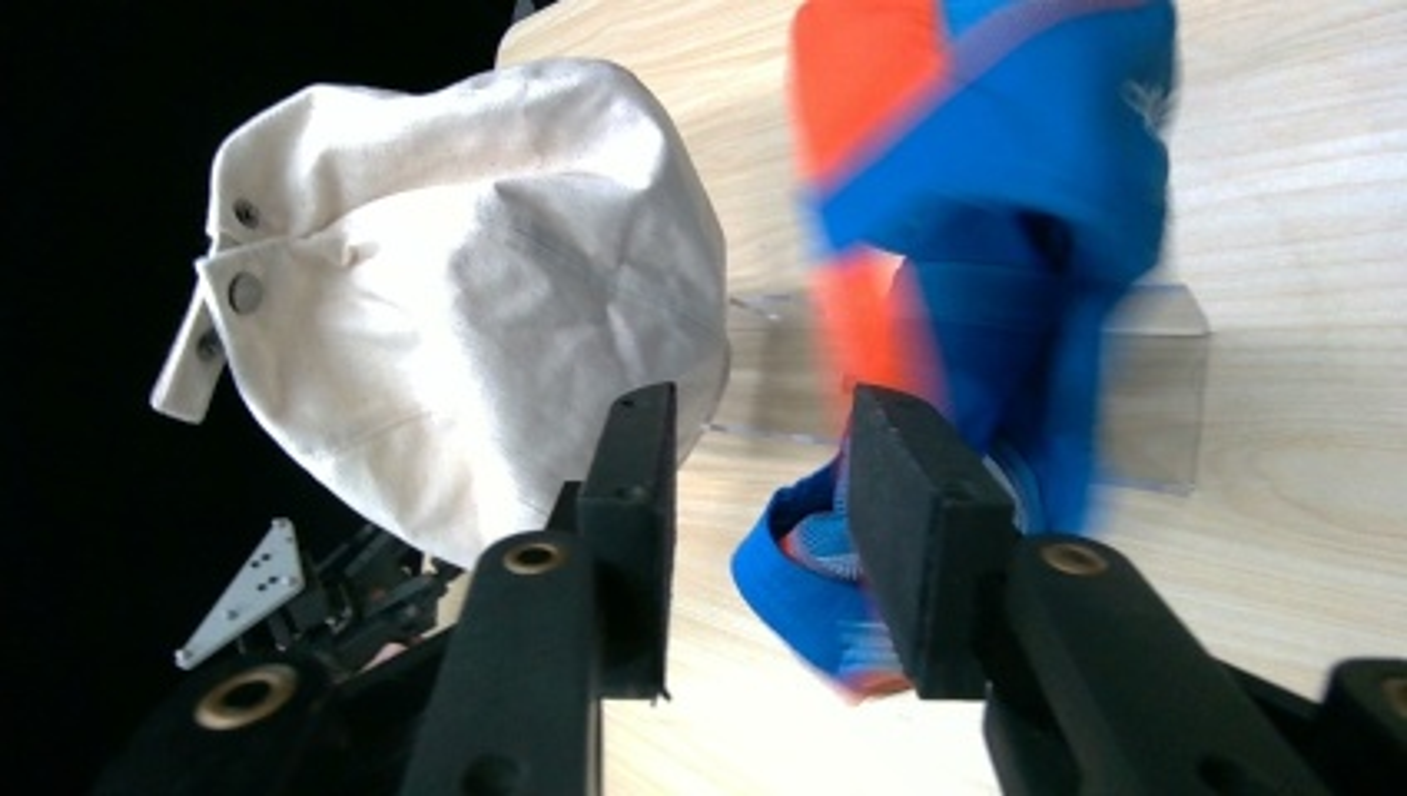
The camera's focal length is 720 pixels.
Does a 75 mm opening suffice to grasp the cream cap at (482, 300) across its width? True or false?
False.
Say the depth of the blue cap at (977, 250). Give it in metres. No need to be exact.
~0.12 m.
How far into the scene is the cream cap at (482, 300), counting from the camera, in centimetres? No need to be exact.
~23 cm.
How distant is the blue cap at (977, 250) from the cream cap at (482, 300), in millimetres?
~159 mm.
